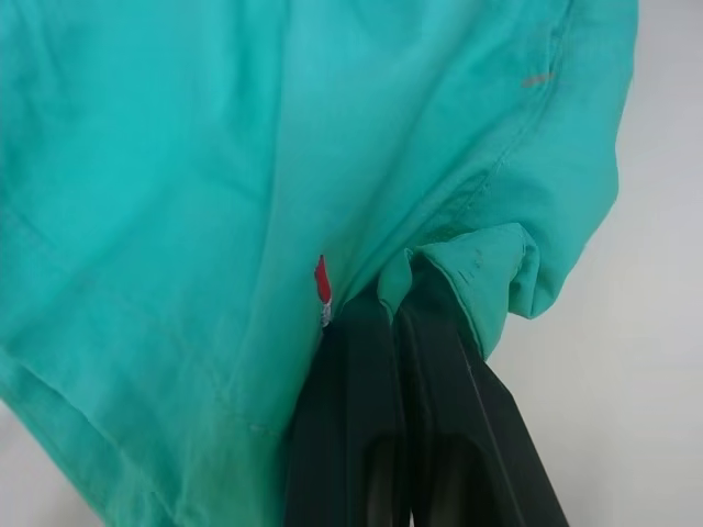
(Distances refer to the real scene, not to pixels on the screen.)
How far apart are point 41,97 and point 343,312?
0.449 ft

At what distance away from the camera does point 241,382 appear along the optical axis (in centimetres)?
6.8

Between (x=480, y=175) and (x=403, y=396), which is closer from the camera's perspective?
(x=403, y=396)

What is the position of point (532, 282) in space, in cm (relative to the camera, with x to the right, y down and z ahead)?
(4.1, 0.4, 9.9)

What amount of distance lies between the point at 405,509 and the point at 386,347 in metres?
0.023

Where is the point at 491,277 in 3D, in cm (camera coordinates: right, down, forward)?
(2.8, 0.2, 8.8)

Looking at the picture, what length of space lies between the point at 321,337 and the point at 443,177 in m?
0.051

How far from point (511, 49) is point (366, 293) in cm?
7.7

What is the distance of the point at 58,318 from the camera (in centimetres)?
11.0

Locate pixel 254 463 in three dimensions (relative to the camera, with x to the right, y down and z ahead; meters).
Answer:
(-0.015, 0.030, 0.064)

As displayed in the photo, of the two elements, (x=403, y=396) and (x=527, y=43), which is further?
(x=527, y=43)

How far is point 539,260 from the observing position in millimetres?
101

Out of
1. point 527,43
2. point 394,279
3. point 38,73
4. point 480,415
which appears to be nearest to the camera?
point 480,415

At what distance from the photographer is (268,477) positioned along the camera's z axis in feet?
0.207

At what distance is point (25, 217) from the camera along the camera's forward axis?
0.128 m

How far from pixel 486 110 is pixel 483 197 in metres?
0.024

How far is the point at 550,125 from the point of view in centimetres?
10.8

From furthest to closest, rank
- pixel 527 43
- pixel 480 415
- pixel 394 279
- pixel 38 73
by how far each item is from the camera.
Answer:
pixel 38 73 → pixel 527 43 → pixel 394 279 → pixel 480 415

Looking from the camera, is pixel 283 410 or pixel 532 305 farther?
pixel 532 305

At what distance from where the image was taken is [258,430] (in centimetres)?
6.5

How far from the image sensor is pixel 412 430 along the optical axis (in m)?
0.062

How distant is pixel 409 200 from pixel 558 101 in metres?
0.051

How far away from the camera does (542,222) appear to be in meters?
0.101
